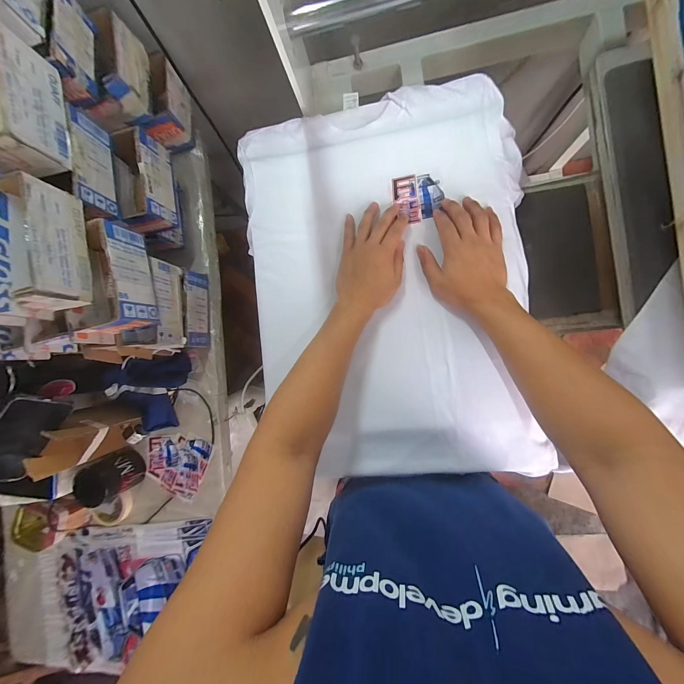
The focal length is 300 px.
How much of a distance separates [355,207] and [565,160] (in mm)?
1047

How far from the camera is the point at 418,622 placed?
207 millimetres

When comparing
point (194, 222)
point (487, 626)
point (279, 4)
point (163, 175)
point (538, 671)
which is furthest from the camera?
point (194, 222)

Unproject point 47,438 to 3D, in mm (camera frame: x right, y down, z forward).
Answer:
(-516, 169, 520)

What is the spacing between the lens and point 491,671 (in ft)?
0.585

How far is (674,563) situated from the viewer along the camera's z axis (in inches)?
8.06

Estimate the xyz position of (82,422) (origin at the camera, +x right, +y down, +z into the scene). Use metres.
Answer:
(-0.497, 0.155, 0.569)

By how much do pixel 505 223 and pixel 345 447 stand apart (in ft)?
1.388

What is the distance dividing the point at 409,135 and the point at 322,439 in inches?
19.09

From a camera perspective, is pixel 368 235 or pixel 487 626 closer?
pixel 487 626

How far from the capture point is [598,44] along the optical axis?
21.68 inches

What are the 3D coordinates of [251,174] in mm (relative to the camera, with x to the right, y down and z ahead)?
(-156, -288, 512)

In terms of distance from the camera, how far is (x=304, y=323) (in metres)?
0.497

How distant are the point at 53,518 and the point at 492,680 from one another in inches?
34.92

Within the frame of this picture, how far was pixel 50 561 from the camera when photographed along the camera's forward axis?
0.750 meters

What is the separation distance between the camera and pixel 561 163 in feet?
3.494

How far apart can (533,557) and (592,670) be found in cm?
9.2

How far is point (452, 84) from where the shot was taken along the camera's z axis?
1.562 ft

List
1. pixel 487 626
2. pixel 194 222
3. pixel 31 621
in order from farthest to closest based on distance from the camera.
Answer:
pixel 31 621, pixel 194 222, pixel 487 626

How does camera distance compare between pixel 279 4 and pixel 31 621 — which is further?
pixel 31 621

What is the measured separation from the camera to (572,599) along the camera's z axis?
21.1 cm

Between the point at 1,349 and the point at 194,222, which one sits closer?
the point at 1,349

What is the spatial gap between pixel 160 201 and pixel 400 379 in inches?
21.39
